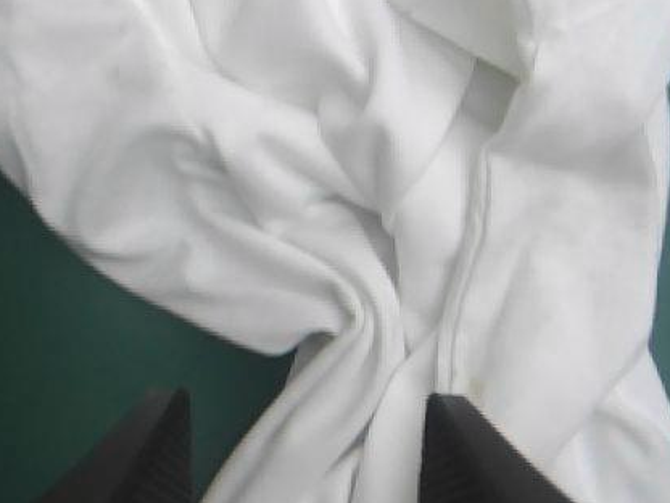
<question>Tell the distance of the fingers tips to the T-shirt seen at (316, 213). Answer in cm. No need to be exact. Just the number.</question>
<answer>13</answer>
